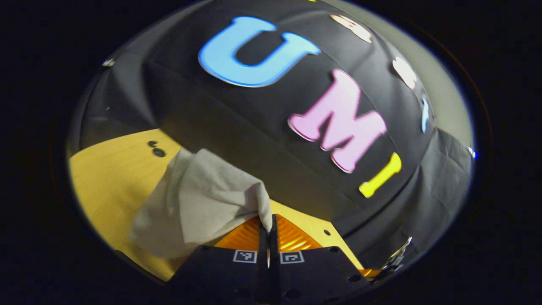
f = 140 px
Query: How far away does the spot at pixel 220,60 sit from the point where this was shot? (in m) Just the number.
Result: 0.285
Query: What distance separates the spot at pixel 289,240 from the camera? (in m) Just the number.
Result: 0.081
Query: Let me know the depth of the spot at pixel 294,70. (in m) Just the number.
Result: 0.312
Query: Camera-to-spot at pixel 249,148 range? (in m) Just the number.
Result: 0.436
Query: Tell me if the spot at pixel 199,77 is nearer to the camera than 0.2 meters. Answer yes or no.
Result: No.
